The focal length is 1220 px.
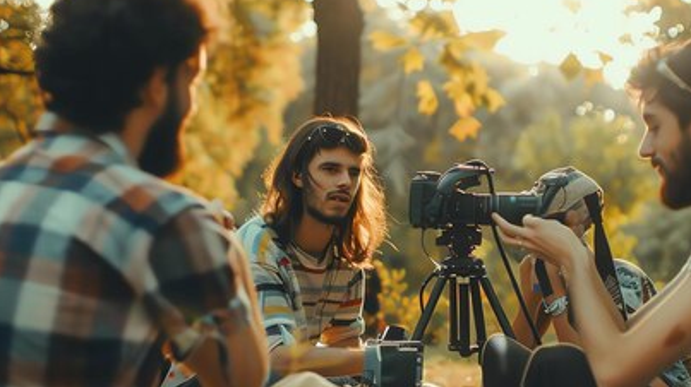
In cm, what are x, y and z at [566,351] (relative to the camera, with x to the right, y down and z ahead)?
(55, 40, 304)

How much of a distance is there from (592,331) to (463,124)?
5.74m

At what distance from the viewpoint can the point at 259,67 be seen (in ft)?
45.8

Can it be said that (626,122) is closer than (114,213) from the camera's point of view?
No

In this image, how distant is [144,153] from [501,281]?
1907 centimetres

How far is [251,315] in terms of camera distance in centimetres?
206

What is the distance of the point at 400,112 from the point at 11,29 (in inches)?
1026

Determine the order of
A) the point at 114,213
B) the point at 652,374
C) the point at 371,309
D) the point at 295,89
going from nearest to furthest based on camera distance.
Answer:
the point at 114,213, the point at 652,374, the point at 371,309, the point at 295,89

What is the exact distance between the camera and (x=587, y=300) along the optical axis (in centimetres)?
288

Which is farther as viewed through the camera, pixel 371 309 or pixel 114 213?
pixel 371 309

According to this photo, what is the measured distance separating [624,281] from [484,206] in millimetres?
674

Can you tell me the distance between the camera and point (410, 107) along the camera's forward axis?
126 ft

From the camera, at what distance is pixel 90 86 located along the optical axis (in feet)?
6.72

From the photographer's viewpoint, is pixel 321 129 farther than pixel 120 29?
Yes

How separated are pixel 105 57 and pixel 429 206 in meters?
2.13

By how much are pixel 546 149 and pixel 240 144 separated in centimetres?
2200

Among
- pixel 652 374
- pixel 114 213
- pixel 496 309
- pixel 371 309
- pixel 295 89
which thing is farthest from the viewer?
pixel 295 89

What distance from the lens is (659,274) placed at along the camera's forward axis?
31103 millimetres

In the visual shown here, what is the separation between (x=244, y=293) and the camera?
6.62 ft

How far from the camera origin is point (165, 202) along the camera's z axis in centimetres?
192

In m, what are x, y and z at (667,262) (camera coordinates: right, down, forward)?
(8.32, 1.79, 31.24)

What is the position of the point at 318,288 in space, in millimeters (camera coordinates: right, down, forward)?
(-100, 346, 4416)

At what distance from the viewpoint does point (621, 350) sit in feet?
8.77
